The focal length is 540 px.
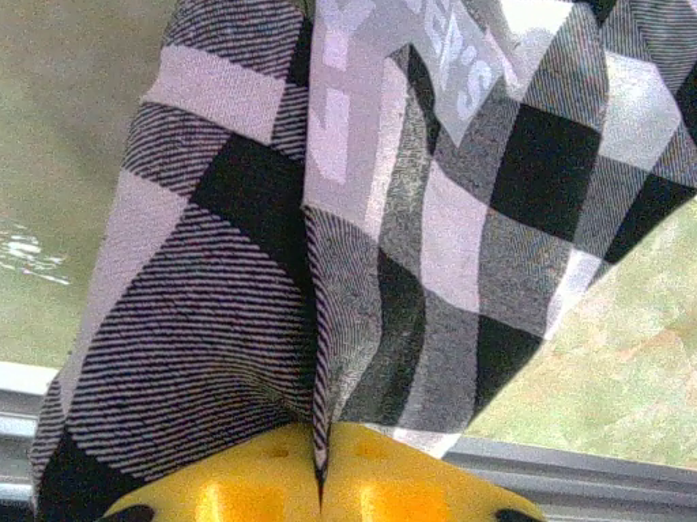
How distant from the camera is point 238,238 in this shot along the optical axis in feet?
0.309

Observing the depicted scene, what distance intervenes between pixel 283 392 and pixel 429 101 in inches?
3.03

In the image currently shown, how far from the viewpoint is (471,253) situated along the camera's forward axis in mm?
167

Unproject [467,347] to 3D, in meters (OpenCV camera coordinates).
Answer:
(0.036, 0.026, 0.166)

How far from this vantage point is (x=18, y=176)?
0.130 metres

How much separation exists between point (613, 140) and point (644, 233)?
35mm

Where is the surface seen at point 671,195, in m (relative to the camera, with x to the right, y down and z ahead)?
(0.111, -0.023, 0.189)

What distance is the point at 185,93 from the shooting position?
9.8 centimetres

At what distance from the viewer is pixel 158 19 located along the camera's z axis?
13.0cm

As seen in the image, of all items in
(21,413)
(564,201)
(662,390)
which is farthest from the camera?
(662,390)

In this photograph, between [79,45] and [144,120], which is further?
[79,45]

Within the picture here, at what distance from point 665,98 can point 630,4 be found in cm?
3.5

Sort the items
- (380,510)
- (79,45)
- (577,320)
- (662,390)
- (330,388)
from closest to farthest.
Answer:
(380,510), (330,388), (79,45), (577,320), (662,390)

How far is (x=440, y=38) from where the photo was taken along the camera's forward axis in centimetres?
13.1

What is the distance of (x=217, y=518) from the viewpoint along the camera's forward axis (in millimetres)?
71

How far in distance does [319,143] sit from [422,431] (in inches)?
3.64

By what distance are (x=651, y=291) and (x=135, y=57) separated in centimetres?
23.2

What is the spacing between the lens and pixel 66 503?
88 mm

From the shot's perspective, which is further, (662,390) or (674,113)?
(662,390)

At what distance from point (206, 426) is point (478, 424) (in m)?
0.167

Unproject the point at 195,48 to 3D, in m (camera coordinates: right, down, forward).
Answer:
(-0.029, -0.041, 0.100)

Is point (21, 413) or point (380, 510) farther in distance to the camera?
point (21, 413)

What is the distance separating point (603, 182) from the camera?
185 mm
